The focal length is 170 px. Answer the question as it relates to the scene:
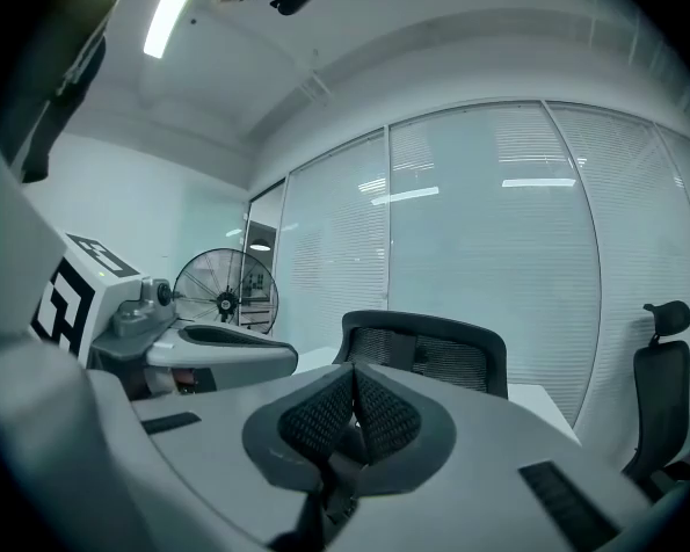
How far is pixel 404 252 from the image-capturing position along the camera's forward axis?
3.039 ft

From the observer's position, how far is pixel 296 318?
144.7 centimetres

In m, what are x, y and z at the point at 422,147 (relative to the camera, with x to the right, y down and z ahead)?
(0.461, -0.771, 0.853)

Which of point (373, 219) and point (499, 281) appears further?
point (373, 219)

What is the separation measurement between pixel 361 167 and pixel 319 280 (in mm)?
872

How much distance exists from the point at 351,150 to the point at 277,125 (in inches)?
70.10

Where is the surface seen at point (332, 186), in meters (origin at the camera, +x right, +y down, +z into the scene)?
(-0.102, -0.698, 1.268)

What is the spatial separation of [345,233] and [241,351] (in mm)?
1133

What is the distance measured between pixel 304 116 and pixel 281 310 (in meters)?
2.19

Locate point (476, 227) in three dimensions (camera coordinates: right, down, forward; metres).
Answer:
(0.630, -0.232, 0.704)

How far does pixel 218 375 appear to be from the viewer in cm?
8.1

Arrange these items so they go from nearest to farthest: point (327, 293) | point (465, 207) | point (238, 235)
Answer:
point (465, 207), point (327, 293), point (238, 235)

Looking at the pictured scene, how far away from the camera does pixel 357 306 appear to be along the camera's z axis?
3.571 ft

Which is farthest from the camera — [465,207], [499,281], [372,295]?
[372,295]

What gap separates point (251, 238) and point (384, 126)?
82.12 inches

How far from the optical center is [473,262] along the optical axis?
2.336ft

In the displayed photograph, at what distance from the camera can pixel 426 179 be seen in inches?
33.52

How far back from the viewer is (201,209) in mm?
1828

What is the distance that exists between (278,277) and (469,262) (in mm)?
1524

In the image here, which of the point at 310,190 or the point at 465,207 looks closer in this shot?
the point at 465,207

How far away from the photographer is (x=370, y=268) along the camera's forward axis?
3.434 ft

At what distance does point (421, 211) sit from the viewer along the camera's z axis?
0.87 meters

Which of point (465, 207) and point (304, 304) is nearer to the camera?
point (465, 207)
